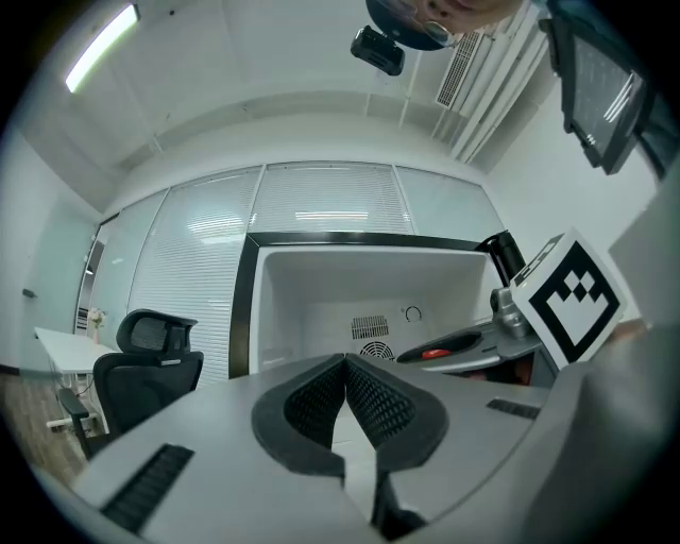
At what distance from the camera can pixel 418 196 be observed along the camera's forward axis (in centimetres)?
111.8

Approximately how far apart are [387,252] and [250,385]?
0.619ft

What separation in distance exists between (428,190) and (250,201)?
139.1 cm

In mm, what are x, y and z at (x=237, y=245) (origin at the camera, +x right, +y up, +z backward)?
(-647, 177, -871)

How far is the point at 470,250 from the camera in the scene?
23.1cm

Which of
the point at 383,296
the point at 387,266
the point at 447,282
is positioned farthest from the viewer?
the point at 383,296

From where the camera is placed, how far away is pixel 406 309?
1.281 ft

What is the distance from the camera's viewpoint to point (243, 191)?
1.019 metres

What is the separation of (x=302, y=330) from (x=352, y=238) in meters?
0.241

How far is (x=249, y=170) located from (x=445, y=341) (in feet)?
5.332

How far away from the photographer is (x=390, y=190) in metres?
1.119

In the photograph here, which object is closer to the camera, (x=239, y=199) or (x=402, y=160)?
(x=239, y=199)

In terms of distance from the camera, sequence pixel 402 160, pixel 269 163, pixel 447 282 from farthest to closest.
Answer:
1. pixel 402 160
2. pixel 269 163
3. pixel 447 282

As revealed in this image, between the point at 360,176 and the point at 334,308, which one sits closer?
the point at 334,308

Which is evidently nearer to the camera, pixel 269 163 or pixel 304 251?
pixel 304 251

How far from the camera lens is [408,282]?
0.292 metres

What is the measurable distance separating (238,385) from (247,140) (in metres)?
2.089

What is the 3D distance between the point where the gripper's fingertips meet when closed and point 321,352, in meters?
0.248

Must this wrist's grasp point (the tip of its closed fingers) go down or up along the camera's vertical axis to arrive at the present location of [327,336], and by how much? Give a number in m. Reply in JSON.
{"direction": "down", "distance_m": 0.082}

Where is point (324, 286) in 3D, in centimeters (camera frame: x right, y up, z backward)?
(-3.1, -1.9, -26.4)

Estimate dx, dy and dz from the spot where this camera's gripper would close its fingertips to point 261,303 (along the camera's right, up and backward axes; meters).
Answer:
(-0.091, 0.024, -0.043)

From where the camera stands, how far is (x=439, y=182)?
121.9cm

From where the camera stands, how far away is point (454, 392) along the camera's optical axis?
51 millimetres

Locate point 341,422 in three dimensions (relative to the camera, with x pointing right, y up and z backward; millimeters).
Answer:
(-4, -311, -268)

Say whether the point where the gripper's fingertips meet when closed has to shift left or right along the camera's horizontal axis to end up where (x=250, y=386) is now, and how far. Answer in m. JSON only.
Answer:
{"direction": "left", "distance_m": 0.053}

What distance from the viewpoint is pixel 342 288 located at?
0.942 ft

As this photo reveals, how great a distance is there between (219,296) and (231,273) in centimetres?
14.8
